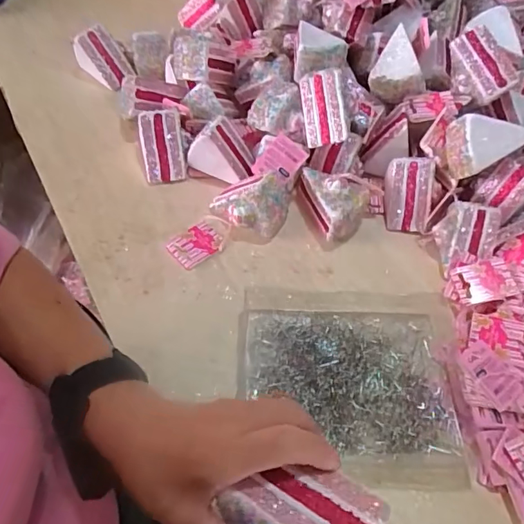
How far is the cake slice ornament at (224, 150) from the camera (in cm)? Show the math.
Edge pixels: (189, 146), (251, 175)
Real size ≈ 8.9 cm
Apparent size = √((251 - 189)² + (175 - 146)²) = 68 px
Focal length ≈ 470 px
Depth = focal length × real size / apparent size = 470 × 8.9 / 68 = 61.5 cm
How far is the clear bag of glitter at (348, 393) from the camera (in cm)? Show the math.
Edge pixels: (237, 394), (448, 396)
Real size ≈ 21.0 cm
Apparent size = √((448 - 237)² + (396 - 394)²) = 211 px
Depth = focal length × real size / apparent size = 470 × 21.0 / 211 = 46.8 cm
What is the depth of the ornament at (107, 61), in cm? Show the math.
Edge pixels: (76, 35), (120, 87)
Real size ≈ 10.3 cm
Apparent size = √((120 - 76)² + (87 - 35)²) = 68 px
Depth = focal length × real size / apparent size = 470 × 10.3 / 68 = 71.2 cm
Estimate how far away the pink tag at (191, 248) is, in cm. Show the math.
Edge pixels: (175, 260), (216, 230)
Real size ≈ 5.9 cm
Apparent size = √((216 - 175)² + (260 - 230)²) = 51 px
Depth = focal length × real size / apparent size = 470 × 5.9 / 51 = 54.4 cm
